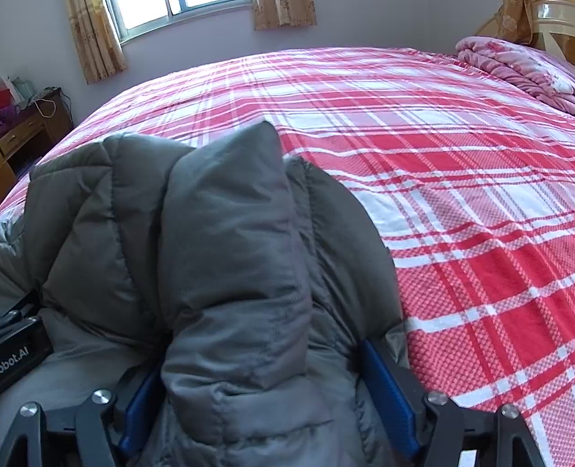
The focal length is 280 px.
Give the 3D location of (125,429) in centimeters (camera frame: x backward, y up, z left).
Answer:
(-5.2, -5.1, 4.3)

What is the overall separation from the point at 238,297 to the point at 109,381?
0.229 feet

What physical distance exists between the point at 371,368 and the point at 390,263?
0.142ft

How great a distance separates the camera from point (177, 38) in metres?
1.435

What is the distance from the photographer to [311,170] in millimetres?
113

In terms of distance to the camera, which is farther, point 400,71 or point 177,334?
point 400,71

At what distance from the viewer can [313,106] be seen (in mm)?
336

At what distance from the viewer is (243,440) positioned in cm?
5.9

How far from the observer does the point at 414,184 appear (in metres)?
0.194

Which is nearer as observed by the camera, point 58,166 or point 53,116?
point 58,166

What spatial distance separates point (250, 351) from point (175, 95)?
641mm

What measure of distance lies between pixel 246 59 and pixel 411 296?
1.003 meters

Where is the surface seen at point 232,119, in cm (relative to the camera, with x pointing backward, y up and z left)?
(-33.1, 14.6, 6.7)

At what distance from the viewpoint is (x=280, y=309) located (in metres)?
0.079

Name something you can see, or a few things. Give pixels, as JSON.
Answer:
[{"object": "folded pink blanket", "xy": [530, 75]}]

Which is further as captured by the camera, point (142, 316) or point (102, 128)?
point (102, 128)

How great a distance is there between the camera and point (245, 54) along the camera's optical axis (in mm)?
1592

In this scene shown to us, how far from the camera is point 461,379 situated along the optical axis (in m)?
0.092
